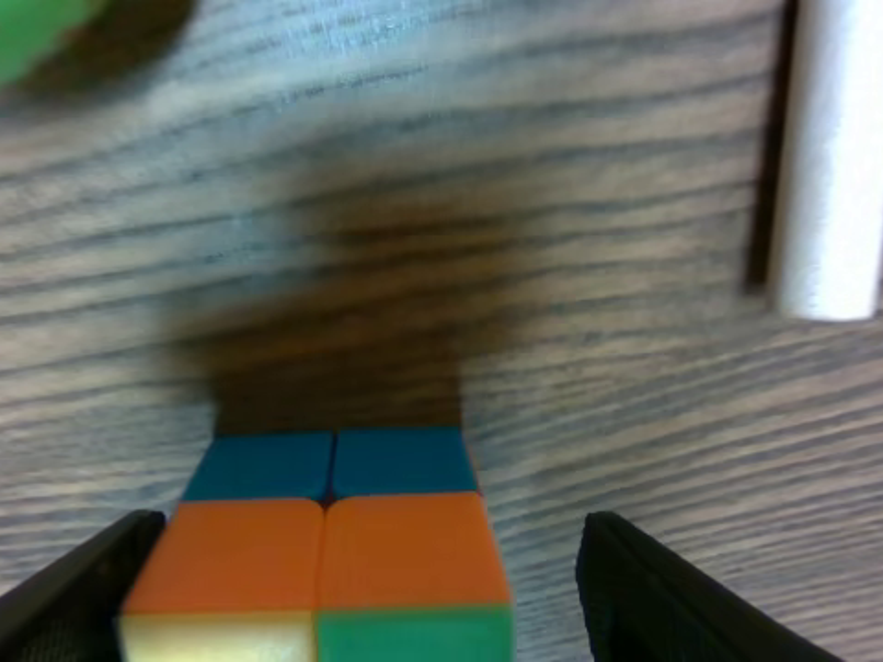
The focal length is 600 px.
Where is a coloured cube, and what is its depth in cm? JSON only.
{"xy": [409, 460], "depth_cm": 10.3}
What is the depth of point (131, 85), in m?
0.102
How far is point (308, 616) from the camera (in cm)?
6.8
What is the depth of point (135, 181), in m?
0.107
